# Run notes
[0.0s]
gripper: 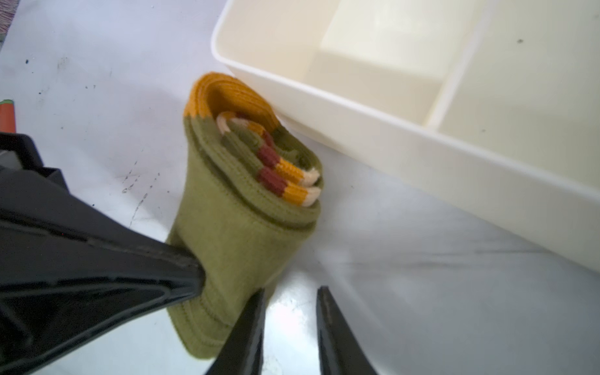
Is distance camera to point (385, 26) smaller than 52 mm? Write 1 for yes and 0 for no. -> 0
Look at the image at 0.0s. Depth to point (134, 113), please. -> roughly 179 mm
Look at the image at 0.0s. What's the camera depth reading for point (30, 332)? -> roughly 80 mm
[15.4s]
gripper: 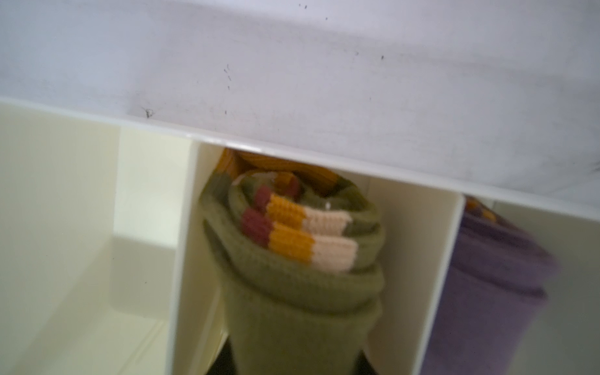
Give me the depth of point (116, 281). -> roughly 132 mm
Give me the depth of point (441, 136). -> roughly 126 mm
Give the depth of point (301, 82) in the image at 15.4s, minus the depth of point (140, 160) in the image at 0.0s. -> -54 mm
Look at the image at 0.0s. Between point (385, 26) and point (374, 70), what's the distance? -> roughly 24 mm
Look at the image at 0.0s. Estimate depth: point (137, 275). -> roughly 79 mm
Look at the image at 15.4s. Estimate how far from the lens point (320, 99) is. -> roughly 120 mm
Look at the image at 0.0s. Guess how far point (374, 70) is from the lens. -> roughly 119 mm
